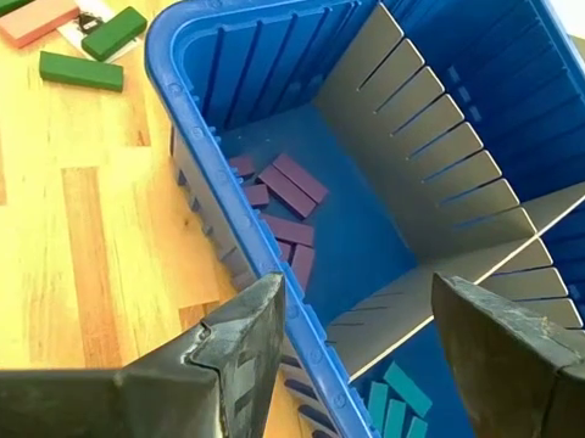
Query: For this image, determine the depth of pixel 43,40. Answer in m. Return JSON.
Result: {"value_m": 0.424}
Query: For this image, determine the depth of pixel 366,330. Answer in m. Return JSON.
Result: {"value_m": 0.352}
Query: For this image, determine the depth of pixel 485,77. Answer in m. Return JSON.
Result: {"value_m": 0.526}
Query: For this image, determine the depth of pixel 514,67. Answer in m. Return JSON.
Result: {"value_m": 0.488}
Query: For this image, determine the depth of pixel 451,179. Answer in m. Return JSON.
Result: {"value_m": 0.415}
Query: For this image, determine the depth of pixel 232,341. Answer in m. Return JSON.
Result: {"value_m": 0.067}
